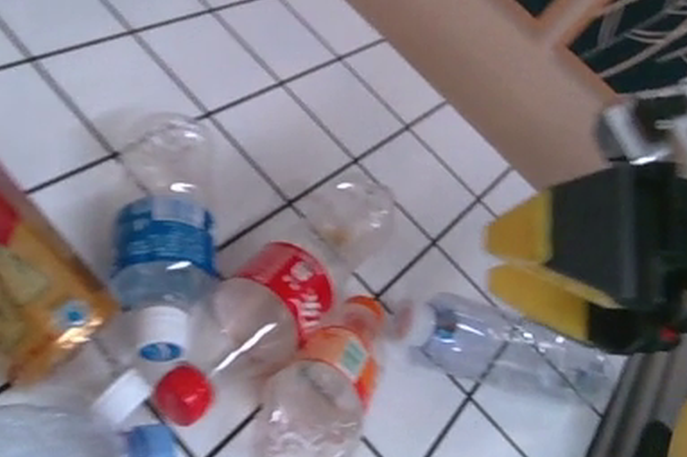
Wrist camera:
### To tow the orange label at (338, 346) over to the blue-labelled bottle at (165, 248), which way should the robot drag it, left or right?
Left

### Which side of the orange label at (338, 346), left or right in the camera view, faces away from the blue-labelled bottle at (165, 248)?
Right

